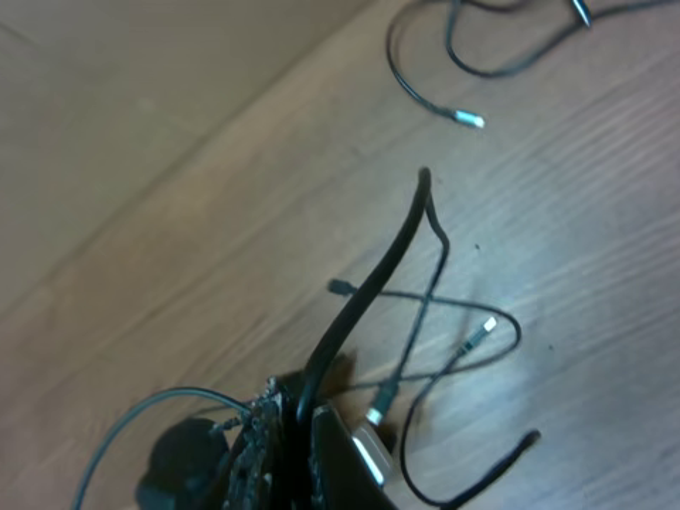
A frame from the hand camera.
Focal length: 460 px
dist the spot at pixel (x=353, y=346) to the spot at pixel (x=329, y=92), in millimetres? A rough figure will do. Just the number.
302
Checking: how far is the spot at pixel (x=43, y=255) from my camera right now, in millimetres? A rough figure will do. Just the number.
675
In terms of depth, which comes first from the camera: the spot at pixel (x=502, y=325) or the spot at pixel (x=329, y=92)?
spot at pixel (x=502, y=325)
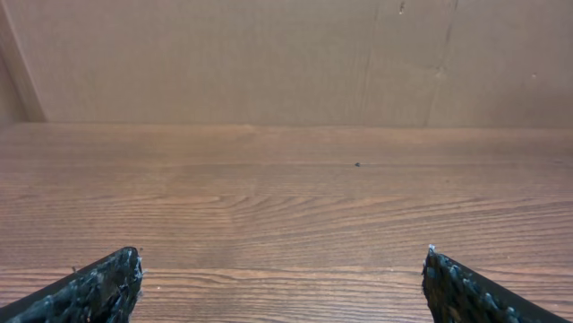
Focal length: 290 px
dist the spot at pixel (x=440, y=178) to the spot at pixel (x=474, y=105), in millimetres? A rough figure will do. Just the number.
272
Checking: how far is the spot at pixel (x=127, y=13) from my camera right now, in millimetres? A rough figure will do. Just the number.
522
In terms of depth, which comes first from the camera: the spot at pixel (x=451, y=40) or the spot at pixel (x=440, y=178)?
spot at pixel (x=440, y=178)
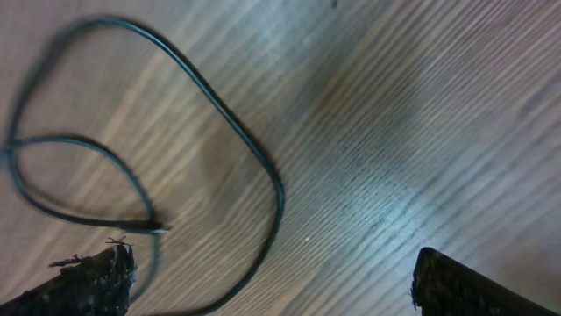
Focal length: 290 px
dist the spot at pixel (x=168, y=110) to the spot at pixel (x=195, y=132), in millimetres? A rough figure will do. Just the number.
20
Checking: how far is the spot at pixel (x=195, y=132) from my camera right now, in millimetres? A rough figure will do. Just the number.
169
In terms of depth, which comes first from the camera: the spot at pixel (x=277, y=101) or the spot at pixel (x=265, y=230)?
spot at pixel (x=277, y=101)
